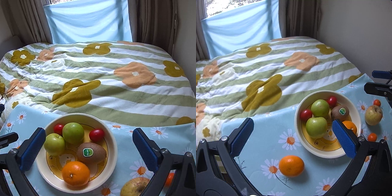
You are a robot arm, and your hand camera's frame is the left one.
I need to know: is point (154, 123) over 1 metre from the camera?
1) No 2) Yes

1

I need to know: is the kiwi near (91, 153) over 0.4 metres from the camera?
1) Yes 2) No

2

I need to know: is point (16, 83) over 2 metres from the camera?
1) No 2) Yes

1

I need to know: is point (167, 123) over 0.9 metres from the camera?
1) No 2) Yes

1

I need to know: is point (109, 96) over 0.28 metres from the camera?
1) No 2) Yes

2

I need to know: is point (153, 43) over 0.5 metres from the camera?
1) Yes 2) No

1

